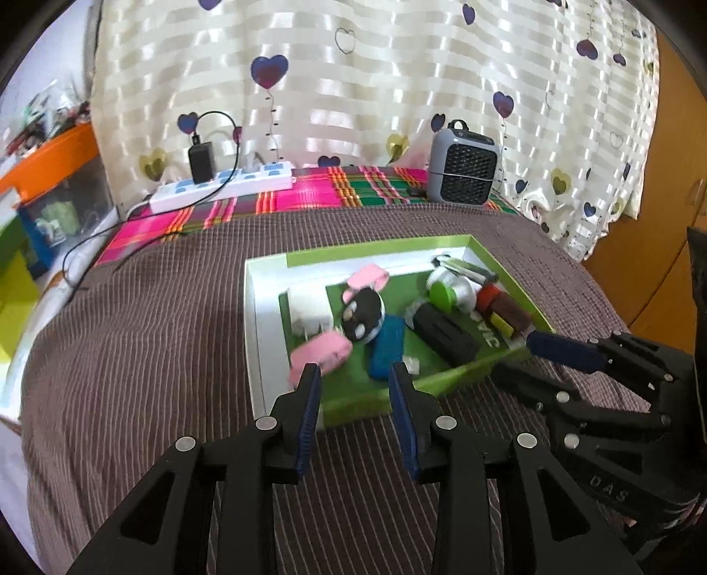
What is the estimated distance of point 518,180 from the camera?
555mm

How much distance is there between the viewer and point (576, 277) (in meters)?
0.315

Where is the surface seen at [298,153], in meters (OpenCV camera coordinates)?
(-0.103, -0.284, 0.465)

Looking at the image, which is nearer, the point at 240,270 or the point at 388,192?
the point at 240,270

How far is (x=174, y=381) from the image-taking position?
173mm

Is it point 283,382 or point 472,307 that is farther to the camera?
point 472,307

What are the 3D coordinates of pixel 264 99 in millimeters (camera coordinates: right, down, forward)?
(-152, -346, 356)

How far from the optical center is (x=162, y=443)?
0.137m

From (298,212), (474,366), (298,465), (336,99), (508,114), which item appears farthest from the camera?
(508,114)

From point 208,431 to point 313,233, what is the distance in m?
0.241

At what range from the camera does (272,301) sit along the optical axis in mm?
237

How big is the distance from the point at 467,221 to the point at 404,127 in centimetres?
24.4

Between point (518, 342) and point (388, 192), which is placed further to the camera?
point (388, 192)

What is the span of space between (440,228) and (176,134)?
50.6cm

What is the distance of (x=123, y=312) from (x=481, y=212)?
51.9 cm

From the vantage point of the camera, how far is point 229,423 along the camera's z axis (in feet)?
0.519

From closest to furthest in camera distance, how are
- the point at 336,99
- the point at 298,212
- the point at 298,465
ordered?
the point at 298,465 → the point at 298,212 → the point at 336,99

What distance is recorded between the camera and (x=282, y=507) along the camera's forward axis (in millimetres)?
124

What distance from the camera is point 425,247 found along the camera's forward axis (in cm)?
27.3

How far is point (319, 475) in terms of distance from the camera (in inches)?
5.59

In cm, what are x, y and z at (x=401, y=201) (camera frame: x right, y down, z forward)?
(7.6, -15.3, 39.9)

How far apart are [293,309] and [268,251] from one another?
0.112 metres

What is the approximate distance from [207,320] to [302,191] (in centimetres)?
27.4
